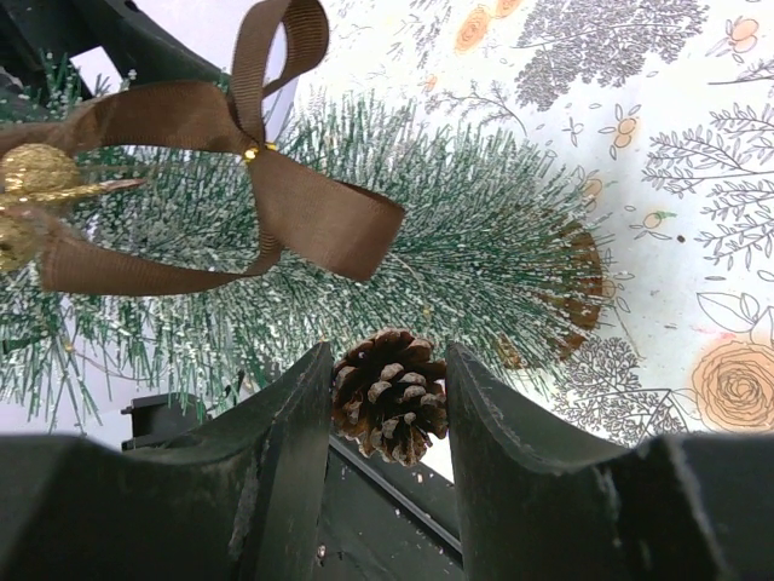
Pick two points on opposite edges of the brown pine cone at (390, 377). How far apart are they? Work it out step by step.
Real size ≈ 3.9 cm
Edge pixels: (390, 328), (390, 461)
Apparent size = 461 − 328 = 133 px
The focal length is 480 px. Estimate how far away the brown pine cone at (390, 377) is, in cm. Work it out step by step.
Depth = focal length × real size ÷ apparent size = 480 × 3.9 ÷ 133 = 14.1 cm
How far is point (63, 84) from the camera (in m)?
0.257
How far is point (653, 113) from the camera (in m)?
0.246
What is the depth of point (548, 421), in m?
0.084
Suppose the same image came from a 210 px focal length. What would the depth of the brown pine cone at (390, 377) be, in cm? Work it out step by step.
Depth = focal length × real size ÷ apparent size = 210 × 3.9 ÷ 133 = 6.2 cm
